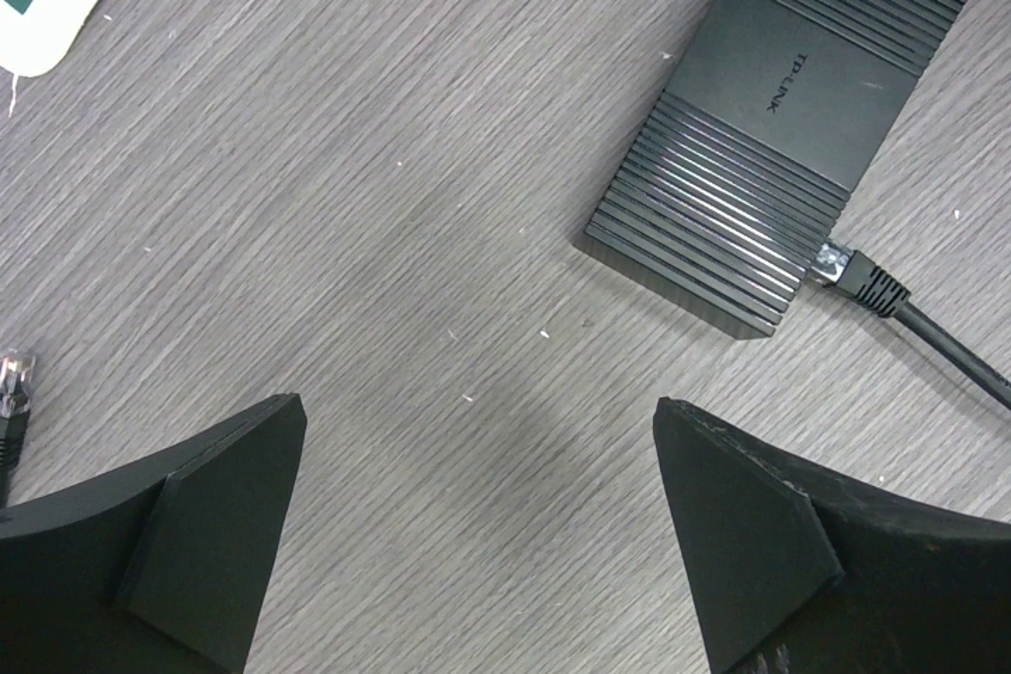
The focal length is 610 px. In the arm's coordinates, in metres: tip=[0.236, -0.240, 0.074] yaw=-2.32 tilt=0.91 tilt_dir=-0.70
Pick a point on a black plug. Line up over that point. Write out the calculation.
Black plug: at (855, 274)
Where the gripper would land: (490, 397)
Gap right in the picture: about 0.115 m
Gap up in the picture: about 0.039 m
Picture right, in the arm's axes = (cos(yaw), sin(yaw)) = (cos(-2.32), sin(-2.32)) = (-0.681, -0.732)
Picture up, in the arm's axes = (-sin(yaw), cos(yaw)) = (0.732, -0.681)
Move = gap right * picture right + gap up * picture up = 0.115 * (-0.681, -0.732) + 0.039 * (0.732, -0.681) = (-0.050, -0.111) m
New position = tip + move = (0.236, -0.240) + (-0.050, -0.111) = (0.186, -0.351) m
Length of the move = sqrt((-0.050)^2 + (-0.111)^2) = 0.122 m
Lined up to begin with (within 0.02 m)? 0.122 >= 0.02, so no
